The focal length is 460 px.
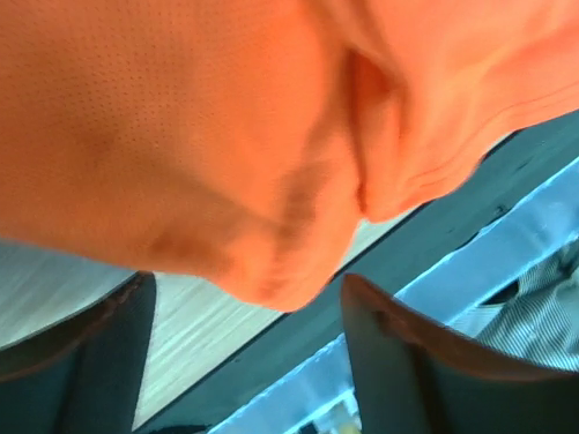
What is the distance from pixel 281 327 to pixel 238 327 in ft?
0.14

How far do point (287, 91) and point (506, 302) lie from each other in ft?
3.16

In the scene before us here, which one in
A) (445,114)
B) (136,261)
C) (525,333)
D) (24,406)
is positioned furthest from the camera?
(525,333)

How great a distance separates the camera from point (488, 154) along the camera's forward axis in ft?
0.78

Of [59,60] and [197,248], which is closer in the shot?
[59,60]

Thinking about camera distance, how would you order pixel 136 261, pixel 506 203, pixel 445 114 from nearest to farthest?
pixel 136 261 < pixel 445 114 < pixel 506 203

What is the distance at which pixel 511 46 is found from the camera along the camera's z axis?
0.14m

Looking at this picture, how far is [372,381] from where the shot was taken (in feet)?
0.36

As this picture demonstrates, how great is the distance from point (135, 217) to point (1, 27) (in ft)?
0.17

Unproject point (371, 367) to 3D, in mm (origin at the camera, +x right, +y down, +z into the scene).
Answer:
(20, 37, 112)

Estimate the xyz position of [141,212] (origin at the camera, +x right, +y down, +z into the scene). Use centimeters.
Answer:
(-3.7, -0.1, 11.2)

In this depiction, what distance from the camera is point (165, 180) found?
0.367 feet

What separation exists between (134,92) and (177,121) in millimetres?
13

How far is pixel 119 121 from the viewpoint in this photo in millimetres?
92

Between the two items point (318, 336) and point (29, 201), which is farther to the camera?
point (318, 336)

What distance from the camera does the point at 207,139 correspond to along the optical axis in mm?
108

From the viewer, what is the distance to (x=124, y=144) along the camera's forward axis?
0.319 ft

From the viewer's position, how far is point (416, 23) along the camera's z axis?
0.10m

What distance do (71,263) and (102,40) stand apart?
0.234 ft

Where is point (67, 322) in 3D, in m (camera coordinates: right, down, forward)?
(-0.048, 0.023, 0.094)

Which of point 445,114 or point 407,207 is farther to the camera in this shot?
point 407,207

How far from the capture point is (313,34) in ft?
0.33

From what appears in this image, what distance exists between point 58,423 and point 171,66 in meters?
0.07
